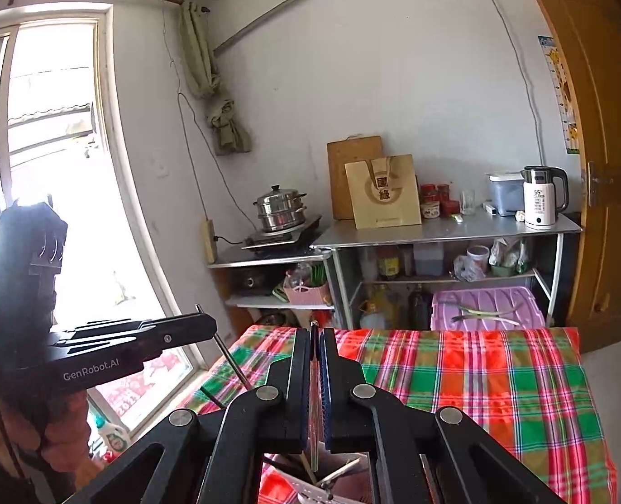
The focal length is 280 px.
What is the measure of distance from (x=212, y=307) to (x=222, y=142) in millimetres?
1001

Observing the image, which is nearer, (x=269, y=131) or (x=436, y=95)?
(x=436, y=95)

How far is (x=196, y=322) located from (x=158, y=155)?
1.367 m

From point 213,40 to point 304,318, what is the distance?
196.1 cm

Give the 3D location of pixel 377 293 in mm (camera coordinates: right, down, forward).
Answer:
(380, 232, 1544)

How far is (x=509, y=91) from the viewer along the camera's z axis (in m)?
0.975

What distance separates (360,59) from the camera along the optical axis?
1233 millimetres

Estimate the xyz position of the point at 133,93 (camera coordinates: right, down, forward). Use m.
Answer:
(-0.893, -0.821, 1.035)

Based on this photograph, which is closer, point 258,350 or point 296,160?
point 258,350

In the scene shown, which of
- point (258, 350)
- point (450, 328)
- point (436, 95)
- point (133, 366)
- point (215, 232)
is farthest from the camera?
point (215, 232)

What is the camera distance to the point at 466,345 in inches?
17.96

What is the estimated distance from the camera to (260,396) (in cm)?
7.3

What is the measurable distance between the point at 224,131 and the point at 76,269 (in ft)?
4.600

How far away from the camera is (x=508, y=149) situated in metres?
1.100

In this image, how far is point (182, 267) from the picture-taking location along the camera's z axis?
1346 mm

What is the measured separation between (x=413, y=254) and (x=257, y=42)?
159.2cm

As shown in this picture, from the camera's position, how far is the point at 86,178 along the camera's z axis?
1.379 metres

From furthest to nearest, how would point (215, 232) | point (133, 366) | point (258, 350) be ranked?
point (215, 232) → point (258, 350) → point (133, 366)

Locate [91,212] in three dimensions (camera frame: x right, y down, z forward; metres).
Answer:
(-1.438, -0.283, 1.406)

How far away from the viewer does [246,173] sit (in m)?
1.734

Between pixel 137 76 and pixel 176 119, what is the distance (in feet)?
1.186

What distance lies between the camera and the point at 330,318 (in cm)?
152.1
